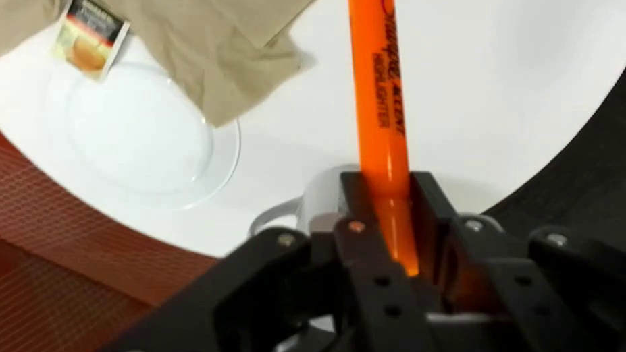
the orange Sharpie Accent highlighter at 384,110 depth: 16.1 cm
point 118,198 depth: 50.4 cm
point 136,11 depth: 39.1 cm
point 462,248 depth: 11.9 cm
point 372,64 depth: 16.3 cm
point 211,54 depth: 40.5 cm
